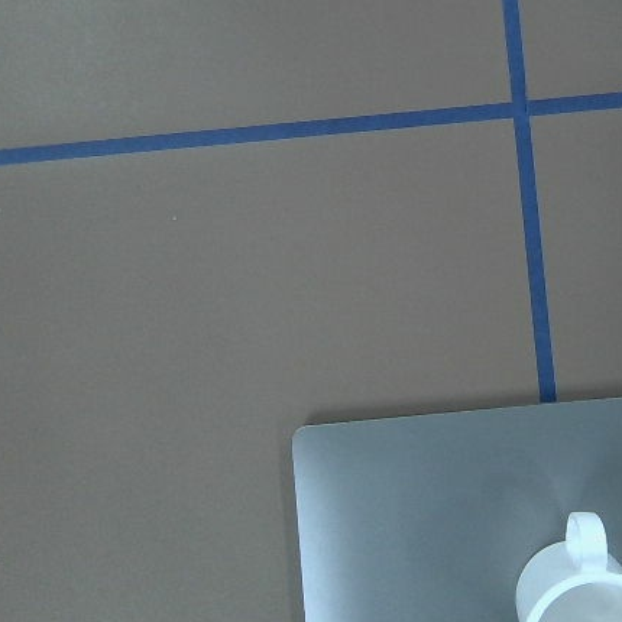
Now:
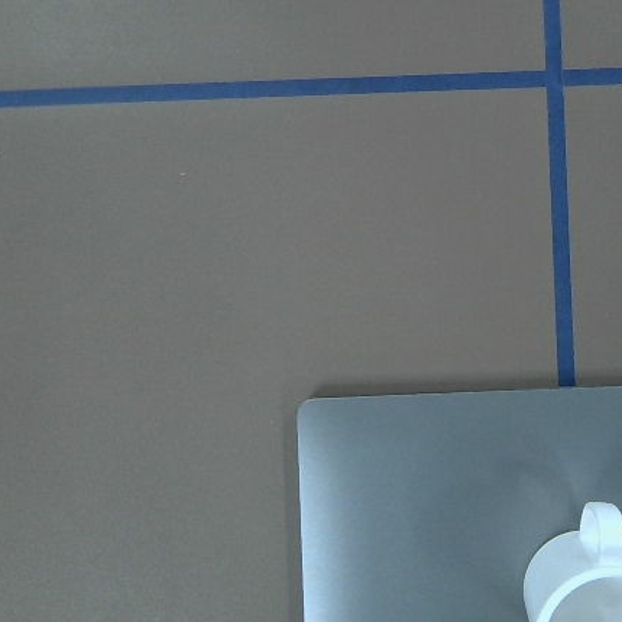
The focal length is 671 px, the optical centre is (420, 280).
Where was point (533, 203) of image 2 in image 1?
[506, 228]
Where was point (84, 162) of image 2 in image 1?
[81, 212]
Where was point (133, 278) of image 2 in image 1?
[131, 319]
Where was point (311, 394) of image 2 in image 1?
[304, 421]
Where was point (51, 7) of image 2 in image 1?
[44, 69]
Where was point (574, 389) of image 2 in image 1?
[555, 404]
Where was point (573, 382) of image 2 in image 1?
[554, 397]
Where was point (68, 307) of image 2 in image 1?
[71, 349]
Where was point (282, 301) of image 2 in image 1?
[273, 334]
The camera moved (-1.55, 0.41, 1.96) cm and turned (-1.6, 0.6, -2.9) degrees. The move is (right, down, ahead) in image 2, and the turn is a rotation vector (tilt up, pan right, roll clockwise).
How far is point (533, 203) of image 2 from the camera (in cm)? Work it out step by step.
Same point in image 1: (506, 228)
Lens distortion: small
Without the rotation = (506, 228) rotated by (1.6, -0.6, 2.9) degrees = (502, 213)
Parallax in x = 502 - 533 = -31 px
Pixels from centre = 502 - 420 = 82 px
Depth = (focal length * move right - pixels from centre * move ahead) / parallax = (671 * (-1.55) - 82 * 1.96) / (-31) = (-1040.05 - 160.72) / (-31) = -1200.77 / (-31) = 38.7 cm
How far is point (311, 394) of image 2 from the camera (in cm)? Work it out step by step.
Same point in image 1: (304, 421)
Lens distortion: small
Without the rotation = (304, 421) rotated by (1.6, -0.6, 2.9) degrees = (291, 396)
Parallax in x = 291 - 311 = -20 px
Pixels from centre = 291 - 420 = -129 px
Depth = (focal length * move right - pixels from centre * move ahead) / parallax = (671 * (-1.55) - (-129) * 1.96) / (-20) = (-1040.05 - (-252.84)) / (-20) = -787.21 / (-20) = 39.4 cm
